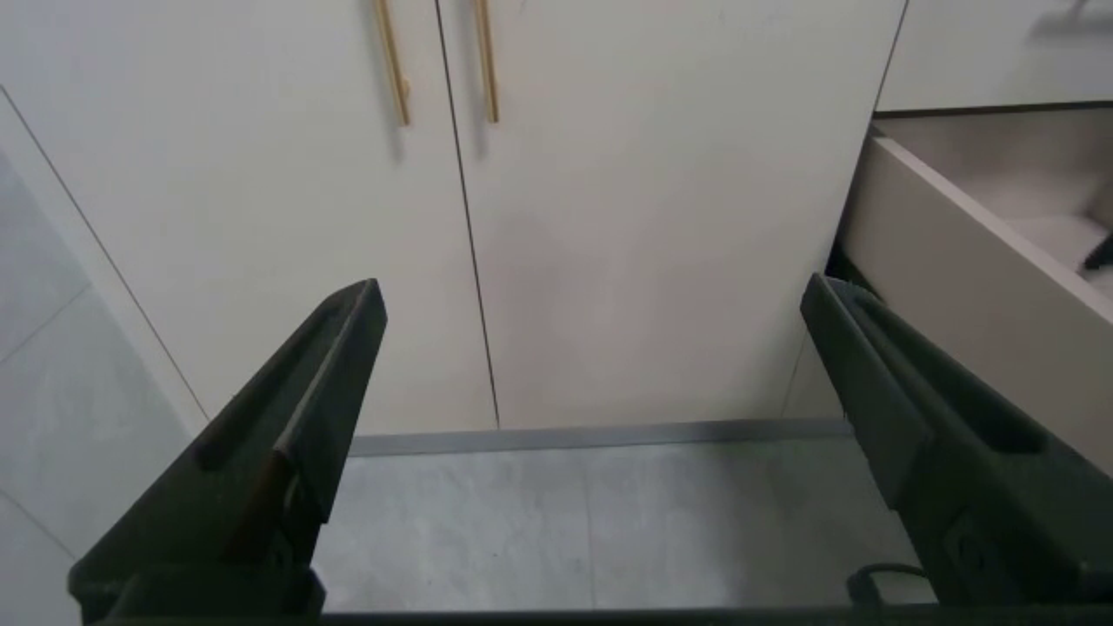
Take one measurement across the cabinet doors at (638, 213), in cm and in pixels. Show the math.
True size ≈ 40.6 cm
Opposite edges: (470, 213), (839, 213)
Size in pixels = 839 − 470 = 369 px
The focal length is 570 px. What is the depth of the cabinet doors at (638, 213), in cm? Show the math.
Distance from the camera = focal length × true size / size in pixels = 570 × 40.6 / 369 = 62.7 cm
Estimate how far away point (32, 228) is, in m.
0.589
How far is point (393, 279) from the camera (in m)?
0.663
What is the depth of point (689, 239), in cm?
64.0
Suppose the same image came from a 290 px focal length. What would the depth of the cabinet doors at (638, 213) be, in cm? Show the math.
Distance from the camera = focal length × true size / size in pixels = 290 × 40.6 / 369 = 31.9 cm
